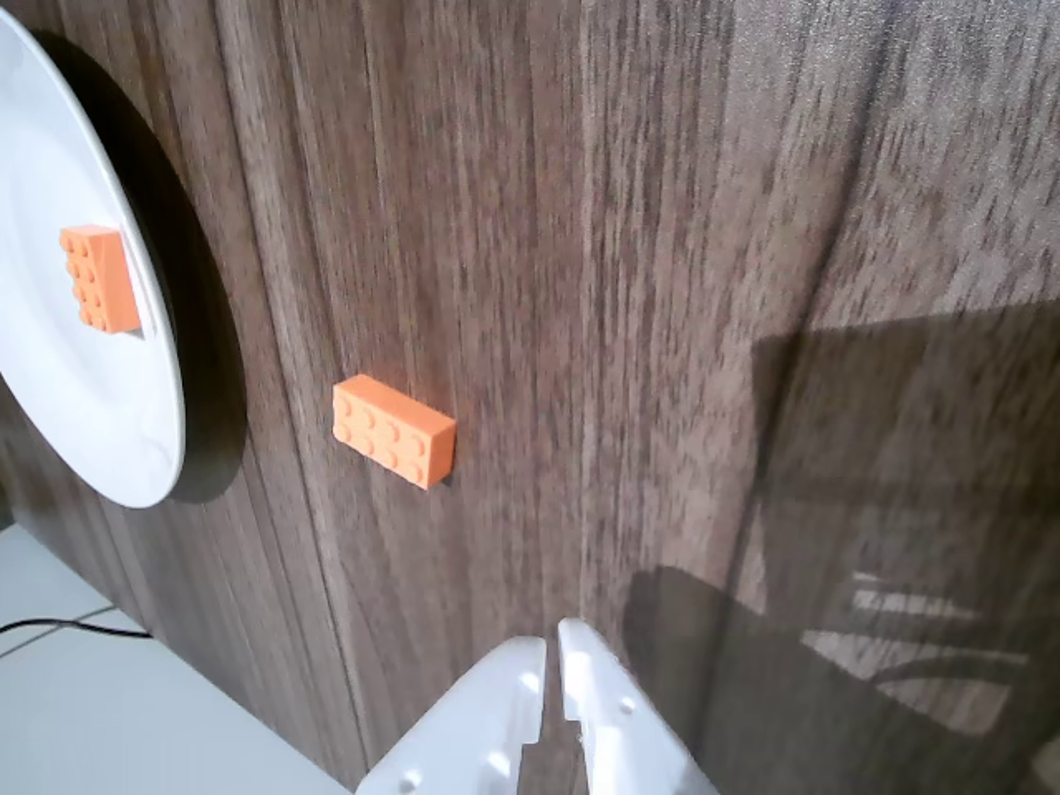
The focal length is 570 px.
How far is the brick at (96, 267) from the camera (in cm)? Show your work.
True size ≈ 3.5 cm
Opposite edges: (88, 227), (111, 332)
Size in the image = √((111 − 88)² + (332 − 227)²) = 107 px
Depth = focal length × true size / size in the image = 570 × 3.5 / 107 = 18.6 cm
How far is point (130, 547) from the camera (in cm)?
37.3
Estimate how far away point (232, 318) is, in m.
0.196
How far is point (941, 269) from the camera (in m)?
0.084
